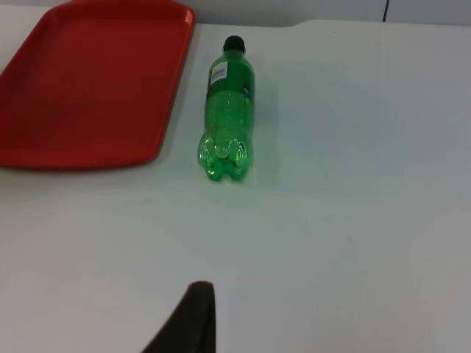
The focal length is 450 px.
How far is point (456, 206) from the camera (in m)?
0.470
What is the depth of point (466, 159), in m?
0.511
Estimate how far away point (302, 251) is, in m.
0.445
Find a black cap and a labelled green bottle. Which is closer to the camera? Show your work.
Black cap: at (234, 42), depth ≈ 61.4 cm
Labelled green bottle: at (224, 151), depth ≈ 47.9 cm
Depths: 47.9 < 61.4
Answer: labelled green bottle
